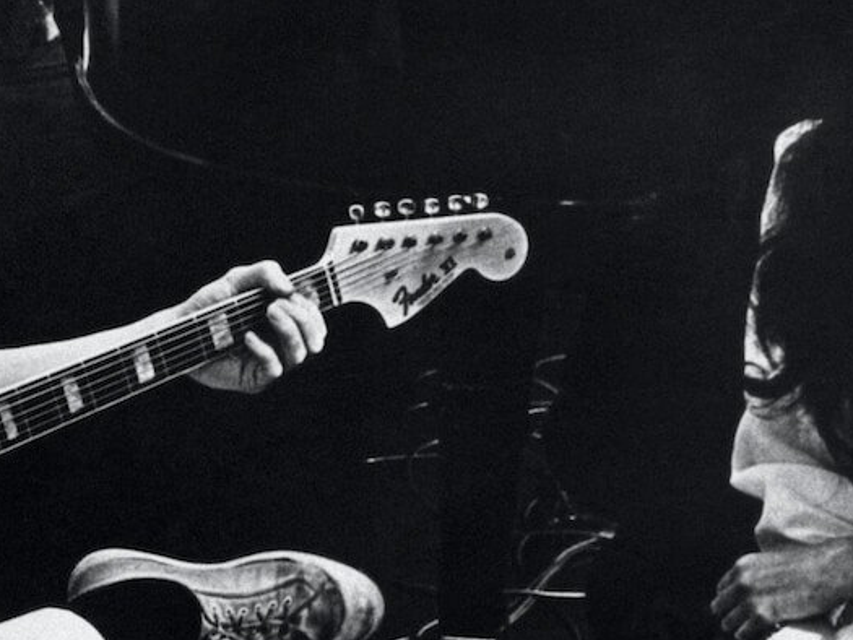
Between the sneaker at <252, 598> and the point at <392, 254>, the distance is 0.3 metres.
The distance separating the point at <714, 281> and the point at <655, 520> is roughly 0.2 metres.
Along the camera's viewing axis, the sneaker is 2.3 metres out.
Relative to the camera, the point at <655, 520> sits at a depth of 2.3 metres.
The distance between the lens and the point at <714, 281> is 2.2 metres.
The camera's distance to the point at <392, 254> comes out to 2.2 metres.
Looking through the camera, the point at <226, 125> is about 2.5 metres away.
